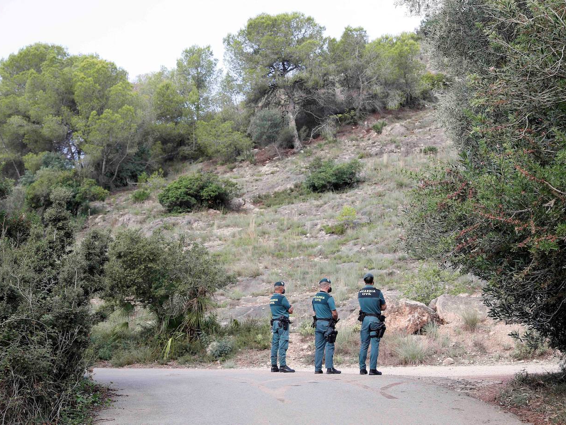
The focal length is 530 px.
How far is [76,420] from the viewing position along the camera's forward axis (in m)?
6.22

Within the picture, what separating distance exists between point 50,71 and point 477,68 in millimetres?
41431

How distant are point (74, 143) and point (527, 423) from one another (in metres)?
43.4

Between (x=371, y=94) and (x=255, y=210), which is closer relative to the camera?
(x=255, y=210)

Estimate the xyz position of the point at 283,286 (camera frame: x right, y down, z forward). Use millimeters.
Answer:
(1, 1679, 12025)

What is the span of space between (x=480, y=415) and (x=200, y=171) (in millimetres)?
34855

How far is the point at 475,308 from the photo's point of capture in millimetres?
14546

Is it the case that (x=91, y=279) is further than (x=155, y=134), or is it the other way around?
(x=155, y=134)

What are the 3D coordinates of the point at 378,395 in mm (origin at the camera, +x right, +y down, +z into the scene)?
(1358, 2594, 7554)

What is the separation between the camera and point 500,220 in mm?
5773

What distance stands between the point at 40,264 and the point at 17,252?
72 cm

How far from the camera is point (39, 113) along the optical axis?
42771mm

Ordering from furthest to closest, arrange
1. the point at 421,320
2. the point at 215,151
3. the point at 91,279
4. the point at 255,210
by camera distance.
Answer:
1. the point at 215,151
2. the point at 255,210
3. the point at 421,320
4. the point at 91,279

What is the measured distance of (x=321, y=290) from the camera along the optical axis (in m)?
11.7

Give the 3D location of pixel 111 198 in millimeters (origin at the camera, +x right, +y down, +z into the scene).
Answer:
(-13322, -1101, 41709)

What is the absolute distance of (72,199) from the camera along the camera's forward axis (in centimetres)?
3858

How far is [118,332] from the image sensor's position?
16.7m

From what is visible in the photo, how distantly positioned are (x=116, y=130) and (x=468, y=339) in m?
34.9

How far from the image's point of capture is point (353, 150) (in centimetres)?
4145

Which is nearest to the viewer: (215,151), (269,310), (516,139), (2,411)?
(2,411)

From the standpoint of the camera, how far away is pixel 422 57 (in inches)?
2115

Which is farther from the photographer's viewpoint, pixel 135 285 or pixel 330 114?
pixel 330 114

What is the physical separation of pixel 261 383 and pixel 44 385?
12.5 feet
